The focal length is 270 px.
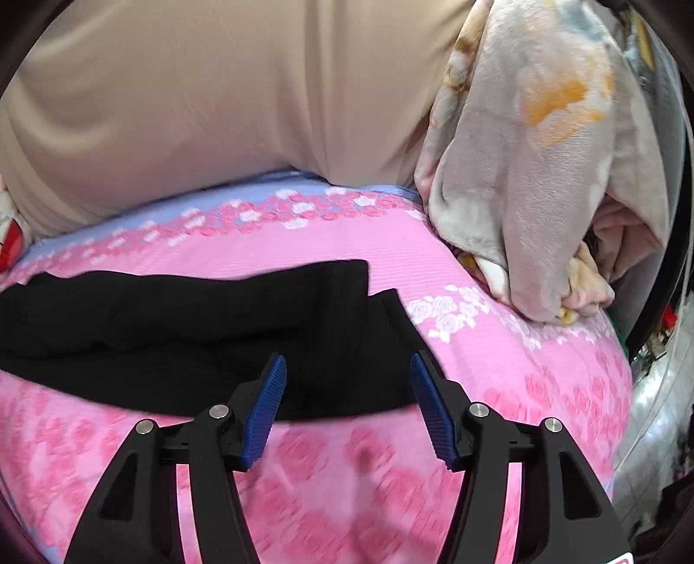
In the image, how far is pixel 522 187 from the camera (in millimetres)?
267

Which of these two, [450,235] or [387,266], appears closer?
[387,266]

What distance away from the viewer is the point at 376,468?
14.0 centimetres

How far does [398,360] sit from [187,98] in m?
0.49

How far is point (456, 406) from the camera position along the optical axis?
7.8 centimetres

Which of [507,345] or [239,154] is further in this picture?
[239,154]

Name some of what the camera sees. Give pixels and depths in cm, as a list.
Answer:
- pink rose-print sheet [348, 486]: 13.0 cm
- black pants [182, 329]: 19.2 cm
- grey blanket [533, 172]: 24.4 cm

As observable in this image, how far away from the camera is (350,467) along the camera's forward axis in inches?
5.53

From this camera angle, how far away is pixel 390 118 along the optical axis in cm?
39.1

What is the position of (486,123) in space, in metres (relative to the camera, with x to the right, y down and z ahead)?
(0.182, -0.221, 0.268)

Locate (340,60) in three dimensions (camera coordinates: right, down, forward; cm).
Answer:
(-1.3, -37.0, 31.2)

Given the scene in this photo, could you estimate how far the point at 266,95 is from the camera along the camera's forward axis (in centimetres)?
34.5

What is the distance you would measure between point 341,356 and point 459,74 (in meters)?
0.42

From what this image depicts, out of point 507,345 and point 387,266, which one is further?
point 387,266

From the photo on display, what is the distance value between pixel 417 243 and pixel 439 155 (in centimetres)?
16.2

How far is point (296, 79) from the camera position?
0.33 m

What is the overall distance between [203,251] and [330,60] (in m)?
0.36

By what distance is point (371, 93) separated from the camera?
0.36 metres
